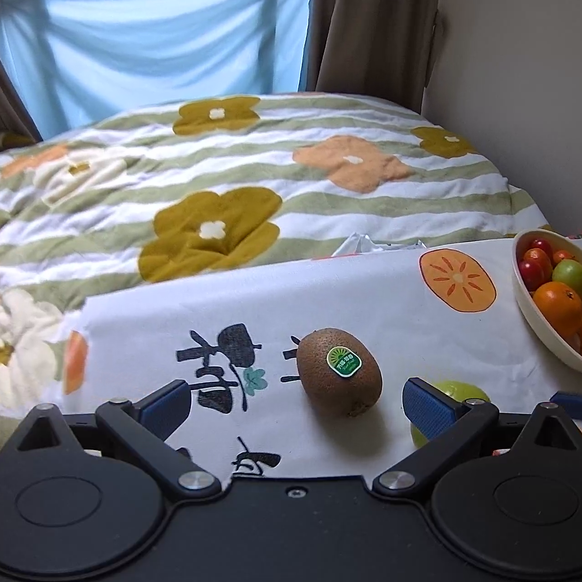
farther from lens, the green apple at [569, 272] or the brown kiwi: the green apple
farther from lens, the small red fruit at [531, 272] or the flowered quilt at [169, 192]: the flowered quilt
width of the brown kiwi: 4.7 centimeters
